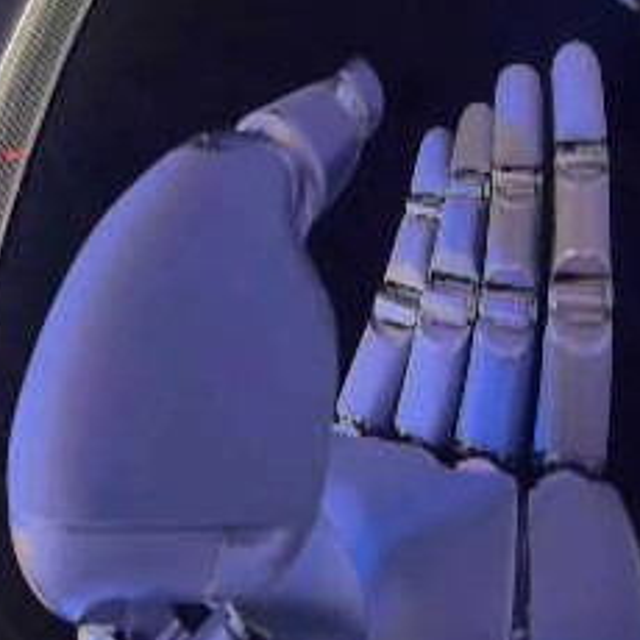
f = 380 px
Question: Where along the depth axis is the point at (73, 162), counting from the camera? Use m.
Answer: Maybe 0.875 m.

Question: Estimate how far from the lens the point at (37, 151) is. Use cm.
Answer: Looks like 95.9 cm.

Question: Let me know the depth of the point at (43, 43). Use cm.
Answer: The camera is 90.5 cm from the point at (43, 43).

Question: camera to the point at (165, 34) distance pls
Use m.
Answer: Roughly 0.811 m from the viewpoint.

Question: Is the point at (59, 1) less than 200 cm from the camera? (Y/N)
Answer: Y.

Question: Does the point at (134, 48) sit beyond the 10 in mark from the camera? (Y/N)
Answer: Y.

